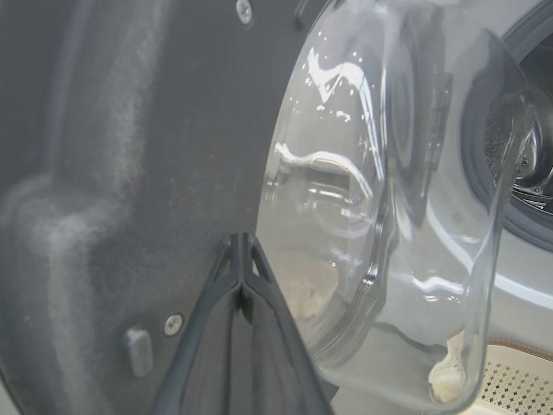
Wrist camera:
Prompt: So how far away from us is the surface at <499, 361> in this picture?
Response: 48 cm

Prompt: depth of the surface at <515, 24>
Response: 32 cm

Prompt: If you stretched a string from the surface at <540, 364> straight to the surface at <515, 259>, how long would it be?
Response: 17 cm

